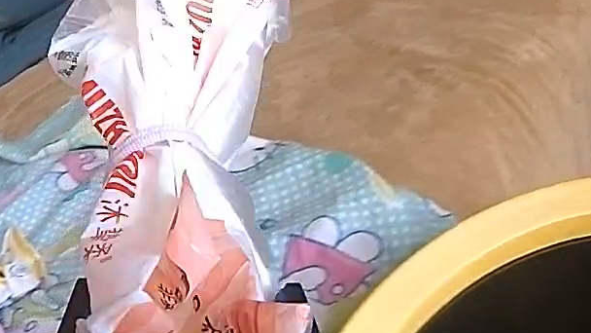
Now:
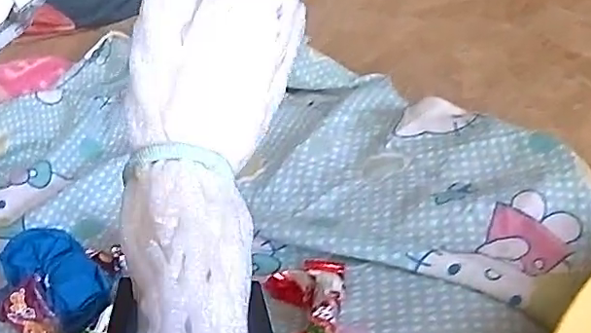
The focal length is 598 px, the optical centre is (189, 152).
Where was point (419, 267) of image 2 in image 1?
hidden
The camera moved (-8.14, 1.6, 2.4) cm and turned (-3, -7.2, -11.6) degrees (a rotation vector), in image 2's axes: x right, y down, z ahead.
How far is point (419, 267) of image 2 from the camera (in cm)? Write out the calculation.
Same point in image 1: hidden, so can't triangulate
Depth by eye ≈ 28.4 cm
